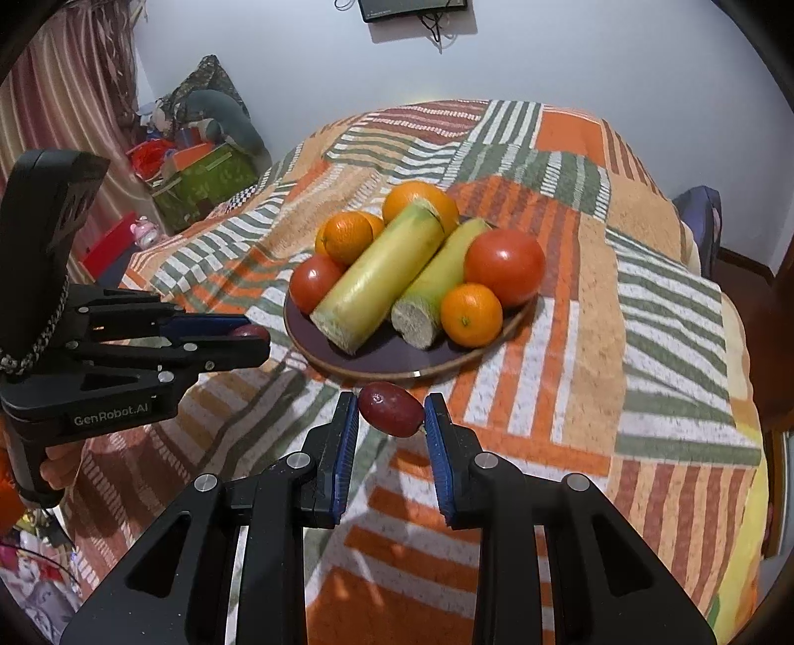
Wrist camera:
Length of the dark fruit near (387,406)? Approx. 27 millimeters.
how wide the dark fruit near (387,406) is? Approx. 19 millimeters.
